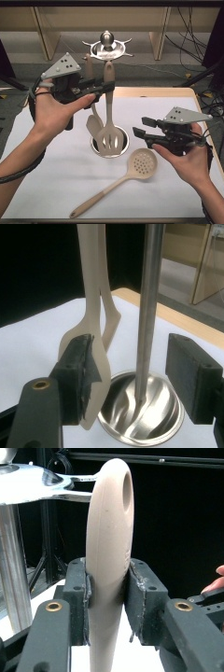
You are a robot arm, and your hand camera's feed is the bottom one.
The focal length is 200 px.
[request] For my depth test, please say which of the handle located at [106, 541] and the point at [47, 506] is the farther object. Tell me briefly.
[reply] The point at [47, 506].
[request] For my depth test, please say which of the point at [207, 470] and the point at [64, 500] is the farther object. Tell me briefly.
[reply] The point at [64, 500].
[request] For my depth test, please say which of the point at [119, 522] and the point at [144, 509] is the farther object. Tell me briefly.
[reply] The point at [144, 509].
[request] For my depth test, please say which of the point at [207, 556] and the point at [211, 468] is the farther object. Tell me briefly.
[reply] The point at [207, 556].
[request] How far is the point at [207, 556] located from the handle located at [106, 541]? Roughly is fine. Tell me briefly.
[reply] About 111 centimeters, straight-line.
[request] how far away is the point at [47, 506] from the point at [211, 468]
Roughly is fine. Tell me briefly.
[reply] Straight line: 96 centimeters.
